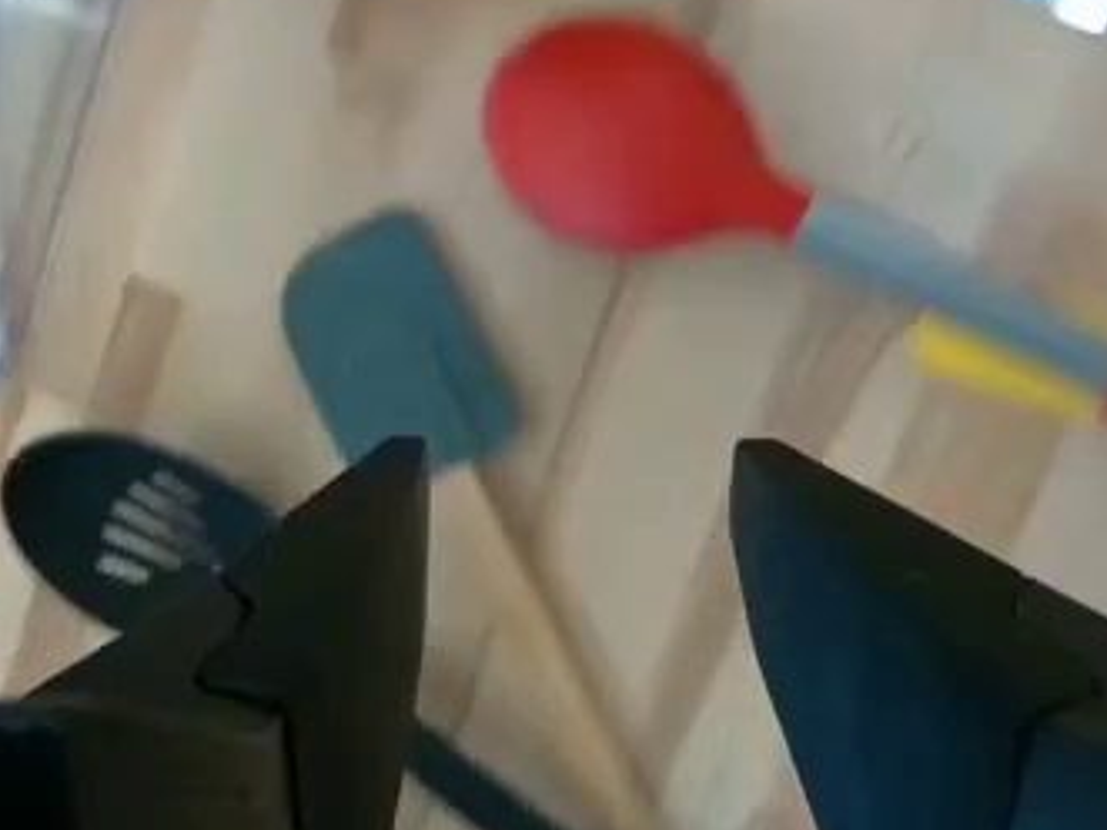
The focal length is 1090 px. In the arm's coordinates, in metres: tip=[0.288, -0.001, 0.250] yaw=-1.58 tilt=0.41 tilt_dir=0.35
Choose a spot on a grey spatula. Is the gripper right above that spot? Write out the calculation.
Grey spatula: at (399, 339)
Where the gripper would land: (636, 381)
Gap right in the picture: about -0.078 m
Gap up in the picture: about 0.013 m
Picture right, in the arm's axes = (cos(yaw), sin(yaw)) = (cos(-1.58), sin(-1.58)) = (-0.009, -1.000)
Picture up, in the arm's axes = (-sin(yaw), cos(yaw)) = (1.000, -0.009)
Move = gap right * picture right + gap up * picture up = -0.078 * (-0.009, -1.000) + 0.013 * (1.000, -0.009) = (0.014, 0.078) m
Target = tip + move = (0.288, -0.001) + (0.014, 0.078) = (0.302, 0.077) m
Distance to move = sqrt(0.014^2 + 0.078^2) = 0.079 m
Lined up (within 0.02 m)? 0.079 >= 0.02, so no
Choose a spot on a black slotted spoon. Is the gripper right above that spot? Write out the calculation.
Black slotted spoon: at (125, 523)
Where the gripper would land: (636, 381)
Gap right in the picture: about -0.175 m
Gap up in the picture: about -0.049 m
Picture right, in the arm's axes = (cos(yaw), sin(yaw)) = (cos(-1.58), sin(-1.58)) = (-0.009, -1.000)
Picture up, in the arm's axes = (-sin(yaw), cos(yaw)) = (1.000, -0.009)
Move = gap right * picture right + gap up * picture up = -0.175 * (-0.009, -1.000) + (-0.049) * (1.000, -0.009) = (-0.047, 0.175) m
Target = tip + move = (0.288, -0.001) + (-0.047, 0.175) = (0.241, 0.174) m
Distance to move = sqrt((-0.047)^2 + 0.175^2) = 0.181 m
Lined up (within 0.02 m)? 0.181 >= 0.02, so no
